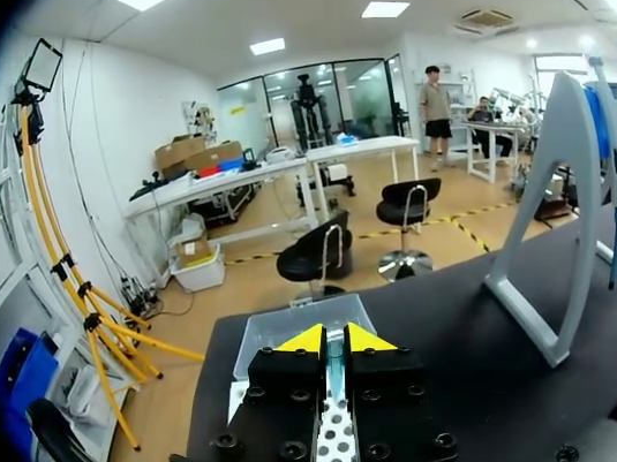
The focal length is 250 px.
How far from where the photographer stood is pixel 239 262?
206.1cm

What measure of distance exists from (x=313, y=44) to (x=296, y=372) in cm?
543.9

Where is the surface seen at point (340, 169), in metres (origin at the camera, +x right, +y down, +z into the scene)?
(0.395, -0.764, 2.981)

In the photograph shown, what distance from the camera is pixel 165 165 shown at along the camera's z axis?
96.34 inches

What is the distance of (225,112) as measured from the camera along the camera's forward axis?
5115 millimetres

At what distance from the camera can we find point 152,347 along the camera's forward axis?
129.5 centimetres

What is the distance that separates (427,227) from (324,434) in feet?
6.651

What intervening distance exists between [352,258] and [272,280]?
1.958ft

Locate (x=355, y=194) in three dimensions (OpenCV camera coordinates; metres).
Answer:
(0.581, -0.458, 2.977)

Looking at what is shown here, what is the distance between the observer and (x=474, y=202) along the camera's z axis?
2087 mm

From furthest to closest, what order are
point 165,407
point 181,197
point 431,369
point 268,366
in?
point 181,197 → point 165,407 → point 431,369 → point 268,366

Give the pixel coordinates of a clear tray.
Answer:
(266, 332)

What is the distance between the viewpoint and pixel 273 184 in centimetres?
420.5

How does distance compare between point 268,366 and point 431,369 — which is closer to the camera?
point 268,366

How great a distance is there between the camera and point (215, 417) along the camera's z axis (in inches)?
7.55

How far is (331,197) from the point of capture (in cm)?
300.5

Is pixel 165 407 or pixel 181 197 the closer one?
pixel 165 407

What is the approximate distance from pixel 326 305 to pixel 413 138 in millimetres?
5047
